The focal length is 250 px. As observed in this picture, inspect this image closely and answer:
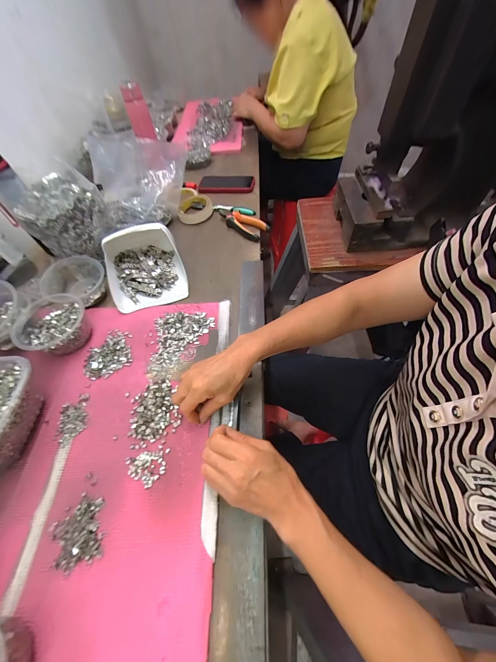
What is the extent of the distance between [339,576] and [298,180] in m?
1.334

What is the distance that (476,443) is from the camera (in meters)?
0.215

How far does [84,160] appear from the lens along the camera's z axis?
0.767m

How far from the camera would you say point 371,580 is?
0.242 meters

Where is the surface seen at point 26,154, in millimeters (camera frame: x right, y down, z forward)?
(-639, -510, 717)

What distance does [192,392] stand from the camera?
0.325m

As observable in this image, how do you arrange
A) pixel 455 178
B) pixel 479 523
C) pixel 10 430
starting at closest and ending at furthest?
pixel 479 523 → pixel 10 430 → pixel 455 178

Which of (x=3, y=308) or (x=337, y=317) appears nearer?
(x=337, y=317)

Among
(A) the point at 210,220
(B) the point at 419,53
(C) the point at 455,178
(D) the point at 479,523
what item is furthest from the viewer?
(A) the point at 210,220

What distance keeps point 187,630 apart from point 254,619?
70mm

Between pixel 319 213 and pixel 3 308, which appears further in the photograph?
pixel 319 213

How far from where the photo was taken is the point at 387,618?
0.224 metres

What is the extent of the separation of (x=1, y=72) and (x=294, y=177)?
1003 millimetres

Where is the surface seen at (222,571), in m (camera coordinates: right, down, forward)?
(-0.030, 0.280, 0.290)

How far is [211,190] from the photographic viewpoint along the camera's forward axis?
734 mm

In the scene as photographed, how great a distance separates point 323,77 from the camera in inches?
31.39

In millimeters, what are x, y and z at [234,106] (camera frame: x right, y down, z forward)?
(-59, -1003, 1107)

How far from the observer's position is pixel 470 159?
47.7 centimetres

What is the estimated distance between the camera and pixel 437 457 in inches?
10.14

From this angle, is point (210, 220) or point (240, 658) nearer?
point (240, 658)

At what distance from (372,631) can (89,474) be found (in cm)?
36.2

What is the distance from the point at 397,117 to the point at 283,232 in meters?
0.994

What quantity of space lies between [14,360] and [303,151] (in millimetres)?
1124
